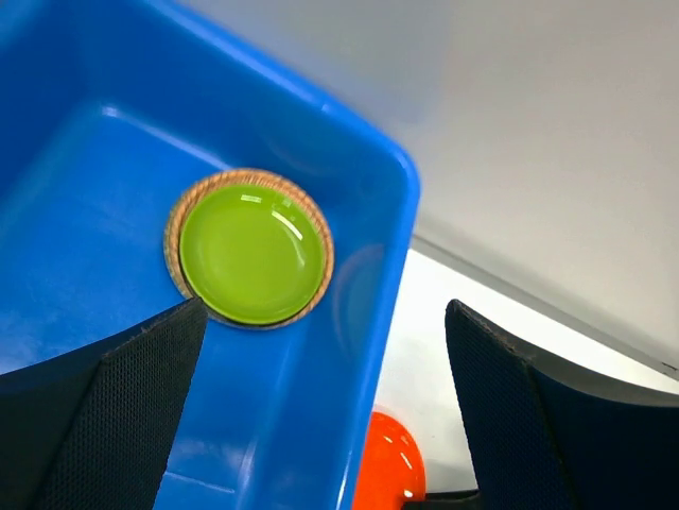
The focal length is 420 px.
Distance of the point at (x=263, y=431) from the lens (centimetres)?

42.2 centimetres

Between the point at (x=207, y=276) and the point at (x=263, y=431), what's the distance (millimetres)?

167 millimetres

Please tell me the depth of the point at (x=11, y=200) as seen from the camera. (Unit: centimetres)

37.4 centimetres

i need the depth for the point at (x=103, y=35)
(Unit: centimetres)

35.8 centimetres

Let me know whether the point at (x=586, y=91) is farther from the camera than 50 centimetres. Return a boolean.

false

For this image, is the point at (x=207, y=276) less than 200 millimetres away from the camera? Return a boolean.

false

